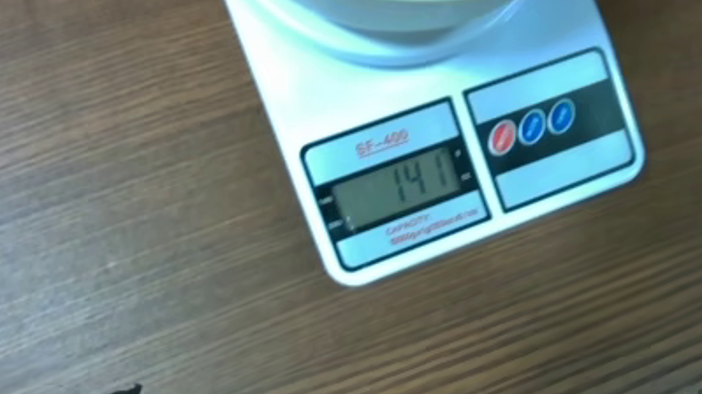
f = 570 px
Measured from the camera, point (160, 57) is 10 inches away.
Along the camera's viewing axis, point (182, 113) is 10 inches out.
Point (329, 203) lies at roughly 9 inches from the camera.
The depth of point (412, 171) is 9 inches.
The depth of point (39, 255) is 10 inches.
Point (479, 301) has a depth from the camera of 10 inches.
